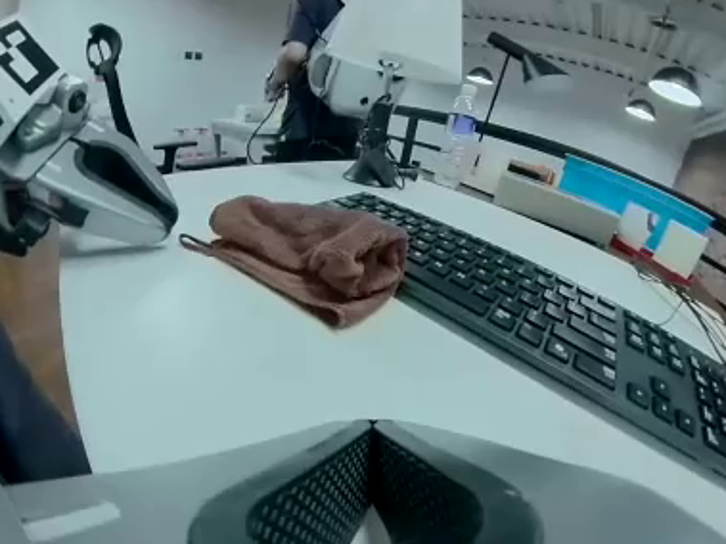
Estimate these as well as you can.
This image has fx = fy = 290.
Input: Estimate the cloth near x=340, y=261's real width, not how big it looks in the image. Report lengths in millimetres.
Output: 67
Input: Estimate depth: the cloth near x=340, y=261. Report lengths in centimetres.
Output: 16.9
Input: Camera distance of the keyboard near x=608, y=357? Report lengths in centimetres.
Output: 14.8
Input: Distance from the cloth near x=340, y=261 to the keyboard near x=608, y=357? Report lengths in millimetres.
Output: 178
